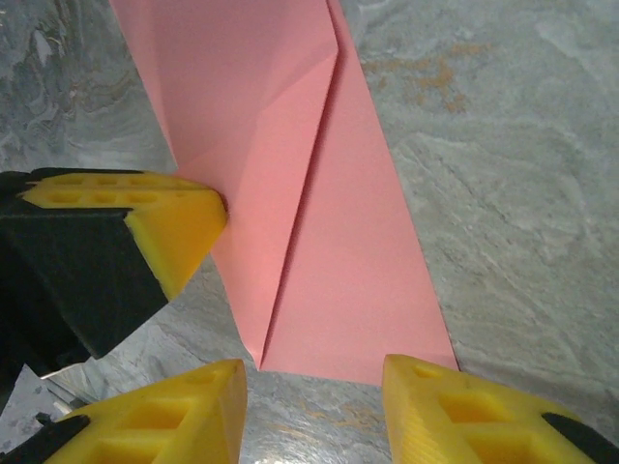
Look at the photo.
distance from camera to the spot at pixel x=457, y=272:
97 millimeters
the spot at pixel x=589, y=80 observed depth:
68 millimeters
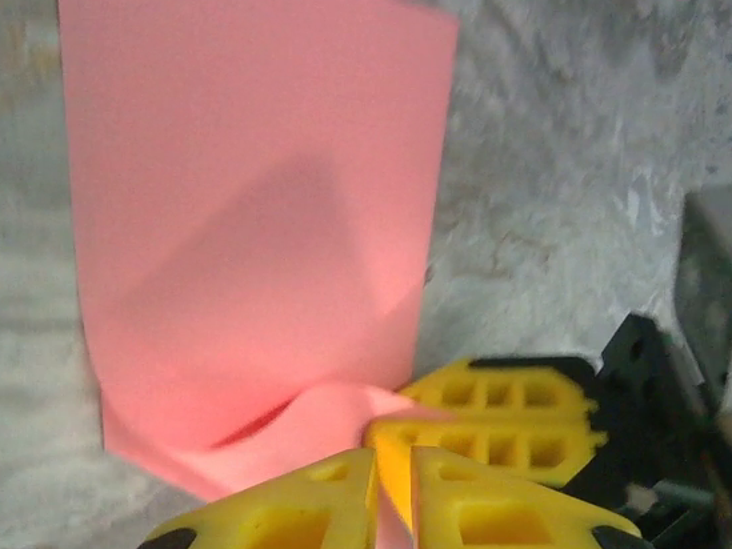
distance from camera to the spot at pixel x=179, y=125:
102 millimeters
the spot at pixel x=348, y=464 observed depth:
82 millimeters
